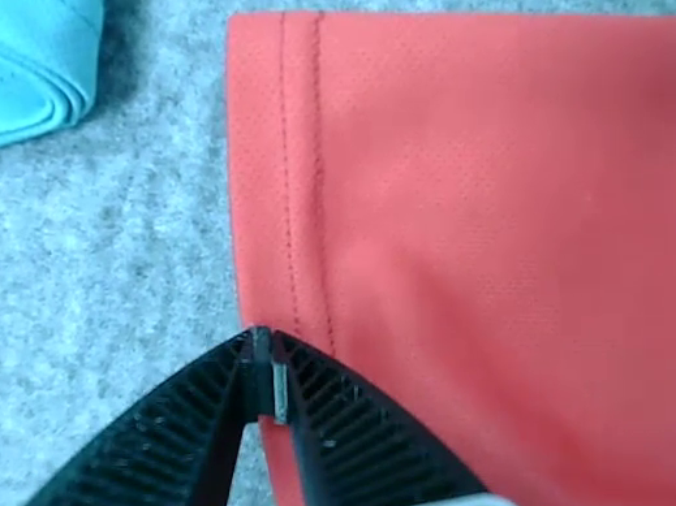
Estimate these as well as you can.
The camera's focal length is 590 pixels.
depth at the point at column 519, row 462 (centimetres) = 12.8
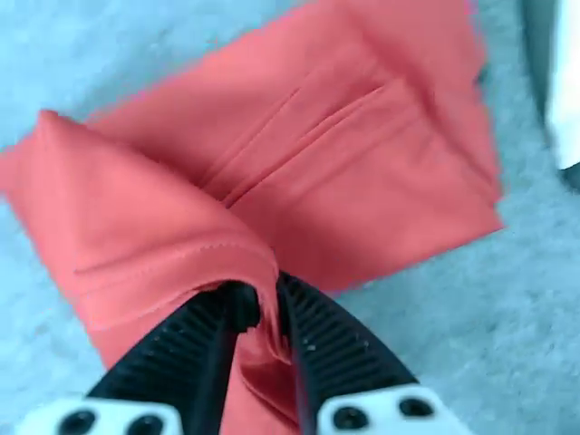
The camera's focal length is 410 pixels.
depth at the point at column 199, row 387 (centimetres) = 8.3
